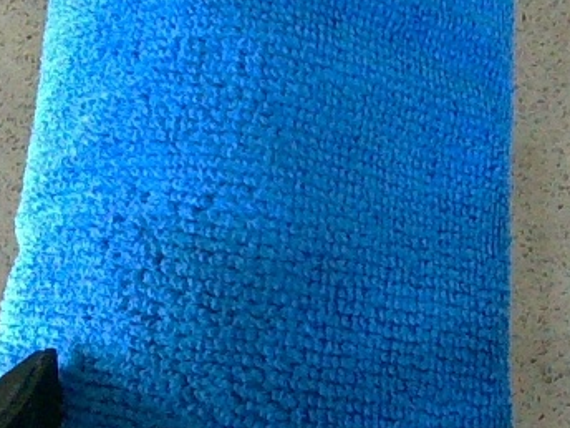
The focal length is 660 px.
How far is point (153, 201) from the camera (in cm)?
9.8
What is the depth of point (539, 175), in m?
0.26
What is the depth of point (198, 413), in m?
0.09
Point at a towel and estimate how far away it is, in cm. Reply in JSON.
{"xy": [262, 213], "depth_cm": 9.7}
